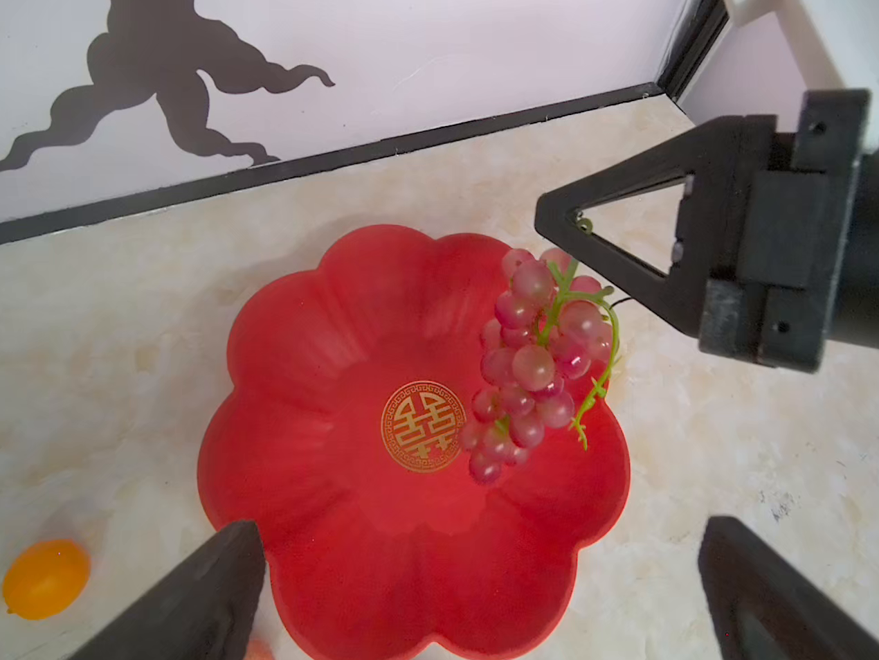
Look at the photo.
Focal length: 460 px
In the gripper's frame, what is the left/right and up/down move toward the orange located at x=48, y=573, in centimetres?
To center the orange located at x=48, y=573 on the tool axis, the gripper moves 20.4 centimetres to the left and 12.9 centimetres down.
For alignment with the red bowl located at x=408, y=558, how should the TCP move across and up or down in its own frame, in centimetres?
It's 3.8 centimetres to the left and 16.9 centimetres down.
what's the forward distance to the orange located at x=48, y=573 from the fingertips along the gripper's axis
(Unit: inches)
3.2 inches forward.
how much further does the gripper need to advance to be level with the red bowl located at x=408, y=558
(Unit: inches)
It's 4.5 inches.
